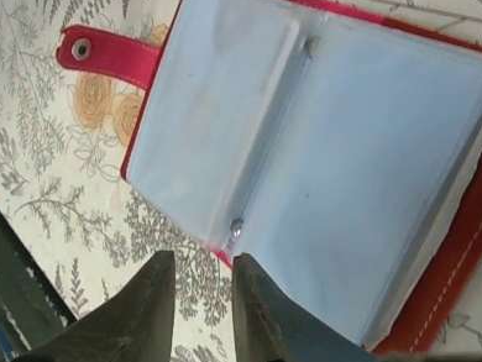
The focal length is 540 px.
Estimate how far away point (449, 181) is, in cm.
14.0
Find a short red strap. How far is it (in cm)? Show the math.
Location: (97, 51)
Endpoints: (102, 74), (113, 34)
Size in the image = sqrt((113 - 102)^2 + (74 - 34)^2) = 41 px
Actual size ≈ 1.9 cm
Distance from the camera = focal length * actual size / size in the image = 540 * 1.9 / 41 = 25.0 cm
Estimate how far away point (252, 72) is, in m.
0.195
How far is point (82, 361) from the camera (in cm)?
7.3
